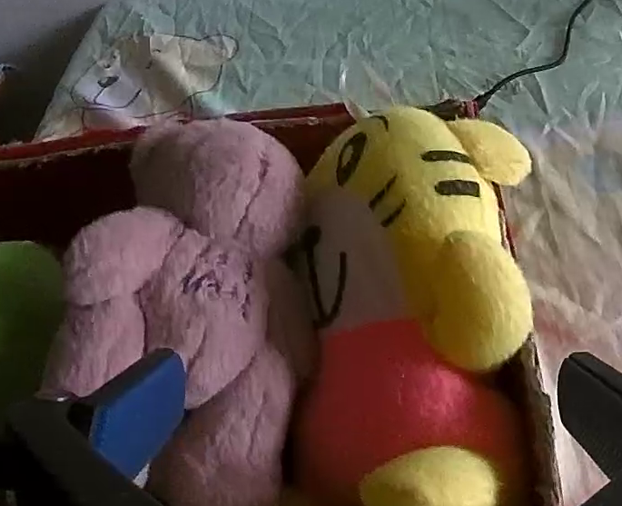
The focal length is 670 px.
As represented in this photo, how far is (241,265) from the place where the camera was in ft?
0.745

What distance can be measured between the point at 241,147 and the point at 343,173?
0.123ft

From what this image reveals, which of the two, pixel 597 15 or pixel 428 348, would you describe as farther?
pixel 597 15

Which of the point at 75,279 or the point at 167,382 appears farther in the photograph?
the point at 75,279

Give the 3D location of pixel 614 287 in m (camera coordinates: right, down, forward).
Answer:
(0.172, 0.022, 0.358)

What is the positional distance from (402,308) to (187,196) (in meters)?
0.080

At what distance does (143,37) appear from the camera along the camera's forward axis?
60.1 centimetres

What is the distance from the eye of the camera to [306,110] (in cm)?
29.7

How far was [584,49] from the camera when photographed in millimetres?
502

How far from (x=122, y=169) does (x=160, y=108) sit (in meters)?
0.227

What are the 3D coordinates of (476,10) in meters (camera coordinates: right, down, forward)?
(0.146, -0.215, 0.559)

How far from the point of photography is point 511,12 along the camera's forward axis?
0.548m

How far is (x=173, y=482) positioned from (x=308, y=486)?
4.5 centimetres

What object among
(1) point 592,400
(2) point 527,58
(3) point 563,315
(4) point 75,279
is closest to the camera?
(1) point 592,400

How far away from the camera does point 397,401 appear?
209 millimetres

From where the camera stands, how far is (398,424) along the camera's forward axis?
0.674ft

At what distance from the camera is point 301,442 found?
0.747 feet

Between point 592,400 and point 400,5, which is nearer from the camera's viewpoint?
point 592,400

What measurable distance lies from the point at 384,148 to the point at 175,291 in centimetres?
8.5

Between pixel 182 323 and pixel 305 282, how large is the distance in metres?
0.056

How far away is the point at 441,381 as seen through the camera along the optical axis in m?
0.208

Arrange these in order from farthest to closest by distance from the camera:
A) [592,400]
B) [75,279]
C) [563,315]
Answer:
[563,315] > [75,279] > [592,400]

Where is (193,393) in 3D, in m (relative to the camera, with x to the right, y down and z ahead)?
(-0.038, 0.045, 0.210)
